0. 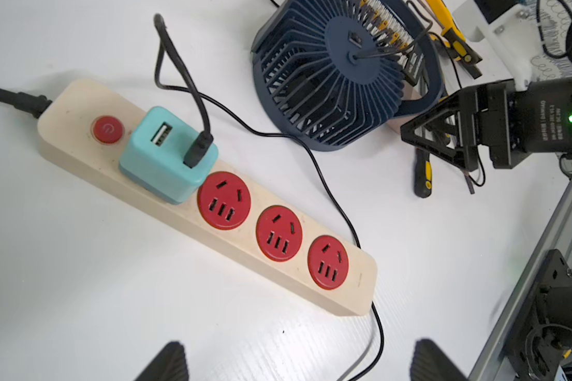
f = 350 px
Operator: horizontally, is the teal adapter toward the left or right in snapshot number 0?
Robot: left
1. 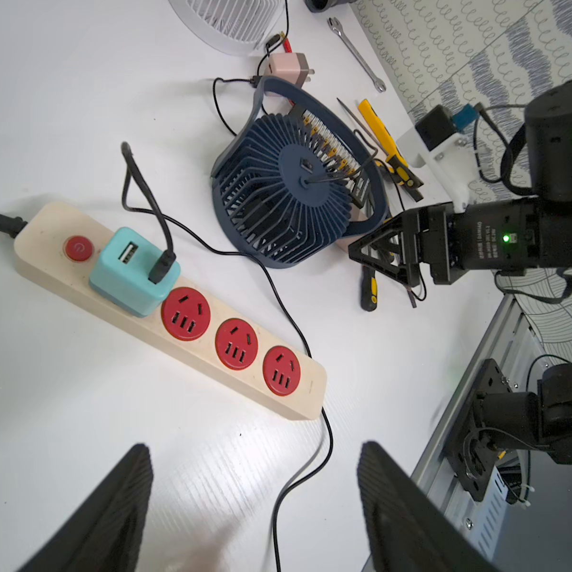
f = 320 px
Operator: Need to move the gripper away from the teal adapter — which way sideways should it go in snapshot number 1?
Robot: right
